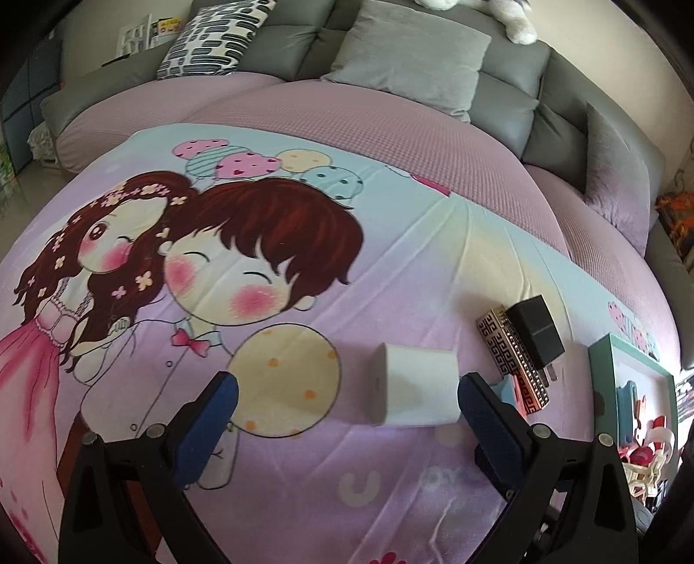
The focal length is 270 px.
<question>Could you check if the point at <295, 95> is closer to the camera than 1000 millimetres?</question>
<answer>Yes</answer>
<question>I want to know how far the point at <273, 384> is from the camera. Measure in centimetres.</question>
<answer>Somewhere near 13 centimetres.</answer>
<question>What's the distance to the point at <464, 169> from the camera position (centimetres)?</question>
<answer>It's about 36 centimetres away.</answer>
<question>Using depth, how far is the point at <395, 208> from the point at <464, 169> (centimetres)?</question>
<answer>Estimated: 21 centimetres.</answer>
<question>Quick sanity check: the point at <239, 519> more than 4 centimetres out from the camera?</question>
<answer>Yes</answer>
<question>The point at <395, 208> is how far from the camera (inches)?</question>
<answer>9 inches.</answer>
